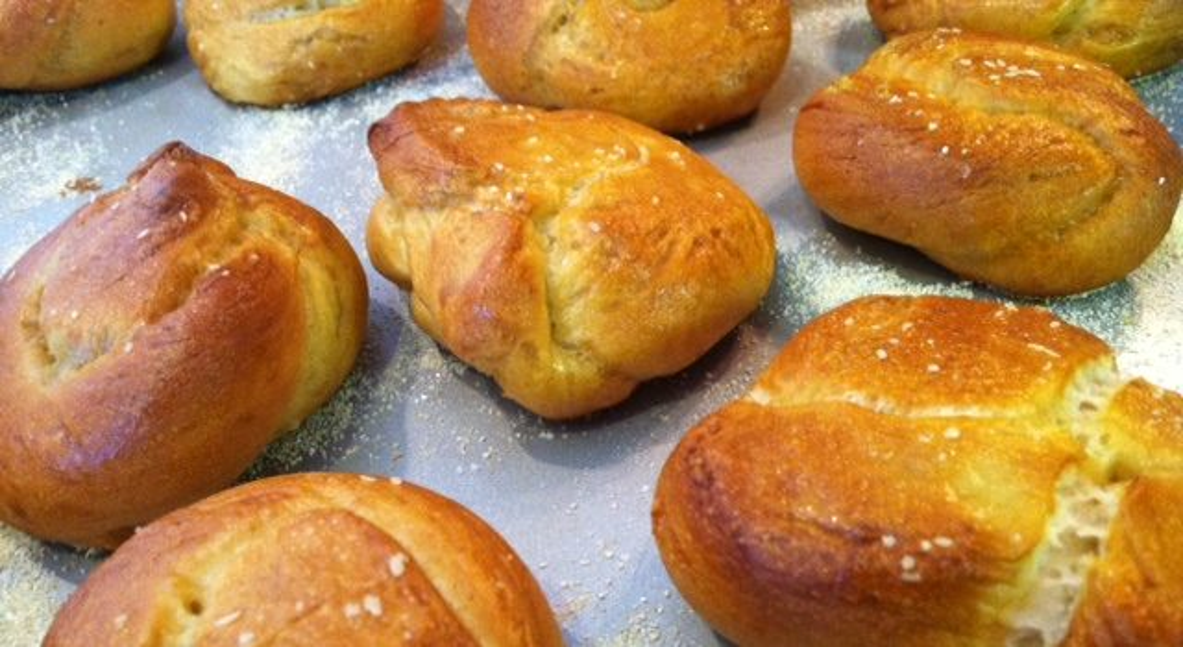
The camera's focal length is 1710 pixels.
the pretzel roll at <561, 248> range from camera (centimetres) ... 37.2
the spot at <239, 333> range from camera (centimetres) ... 35.8
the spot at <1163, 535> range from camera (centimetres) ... 30.1
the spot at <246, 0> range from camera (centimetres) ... 46.6
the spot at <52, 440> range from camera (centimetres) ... 35.0
